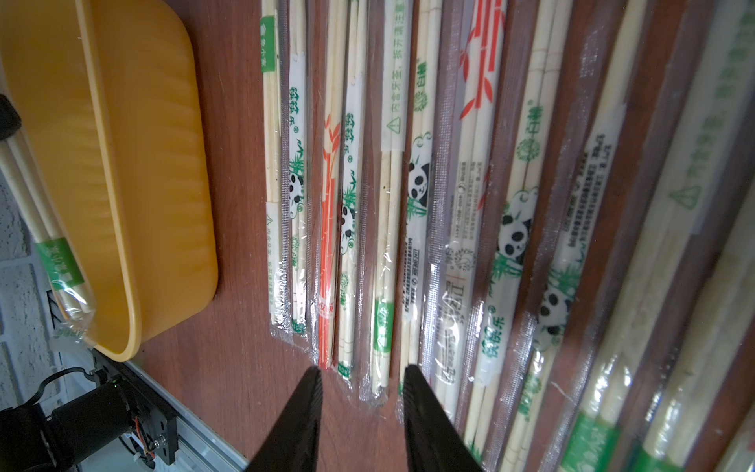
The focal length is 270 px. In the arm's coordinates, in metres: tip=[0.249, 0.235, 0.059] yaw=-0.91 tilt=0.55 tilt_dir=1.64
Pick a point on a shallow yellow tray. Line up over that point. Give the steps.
Shallow yellow tray: at (98, 59)
Where the gripper would land: (411, 327)
Error right in the picture: about -0.141 m
Error up in the picture: about 0.121 m
Picture right, in the arm's axes = (cos(yaw), sin(yaw)) = (cos(-0.91), sin(-0.91)) = (0.614, -0.790)
Picture up, in the arm's axes = (-sin(yaw), cos(yaw)) = (0.790, 0.614)
Move = error right * picture right + error up * picture up = -0.141 * (0.614, -0.790) + 0.121 * (0.790, 0.614) = (0.009, 0.186) m
Goal = tip + move = (0.249, 0.235) + (0.009, 0.186) = (0.258, 0.421) m
Length of the move = sqrt(0.009^2 + 0.186^2) = 0.186 m
Already lined up (within 0.02 m)? 0.186 >= 0.02, so no
